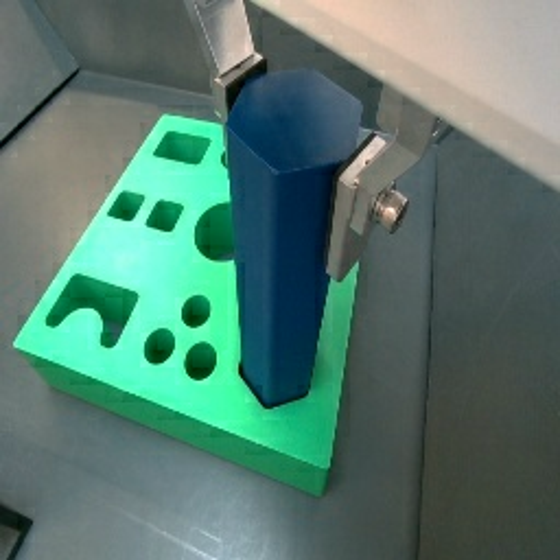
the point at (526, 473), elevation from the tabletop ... 6 cm.
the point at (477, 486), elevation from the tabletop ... 4 cm.
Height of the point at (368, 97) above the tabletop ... 3 cm.
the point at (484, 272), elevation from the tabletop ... 4 cm.
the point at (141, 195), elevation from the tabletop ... 5 cm.
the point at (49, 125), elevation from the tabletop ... 0 cm.
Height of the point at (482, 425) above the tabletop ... 4 cm.
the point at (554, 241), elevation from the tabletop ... 7 cm.
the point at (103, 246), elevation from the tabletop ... 5 cm.
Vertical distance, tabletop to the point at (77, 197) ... 0 cm.
